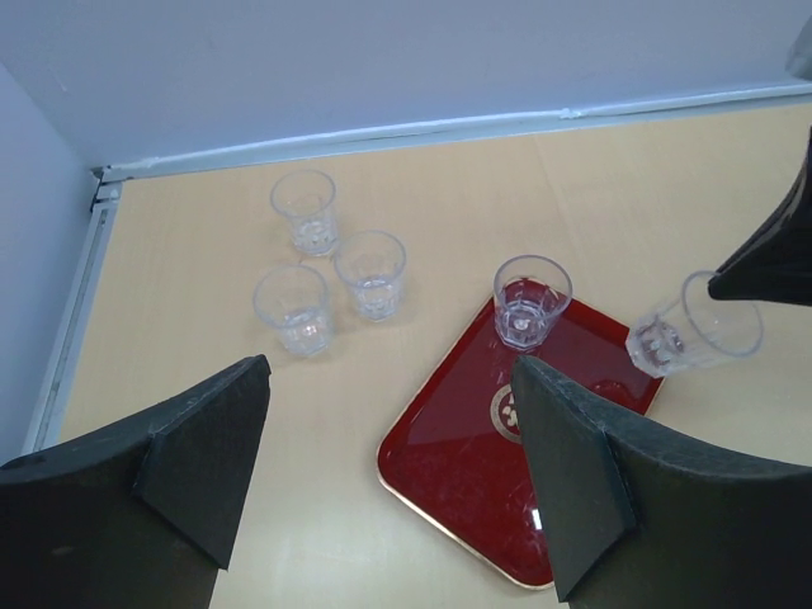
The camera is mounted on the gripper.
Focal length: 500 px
Input: Measured from the gripper fingertips, where does the gold emblem sit? Use centimeters and the camera axes x right, y up, z backward, and give x, y, z.
Output: [8.6, -6.9, -27.5]
